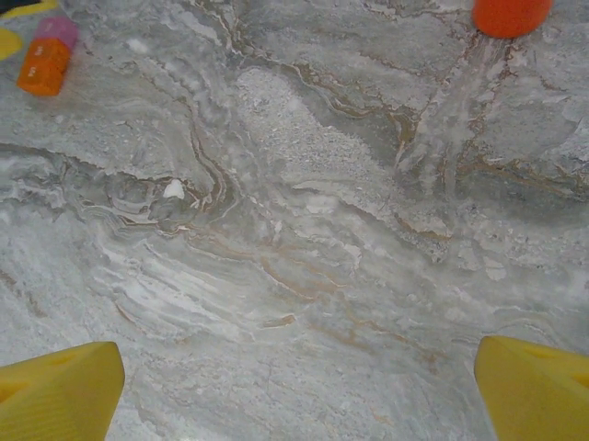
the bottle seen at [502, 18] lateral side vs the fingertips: Right.
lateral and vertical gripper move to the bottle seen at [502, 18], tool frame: Right by 5.7 inches / up by 3.7 inches.
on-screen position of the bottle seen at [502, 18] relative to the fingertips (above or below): Above.
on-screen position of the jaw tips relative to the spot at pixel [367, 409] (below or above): Above.
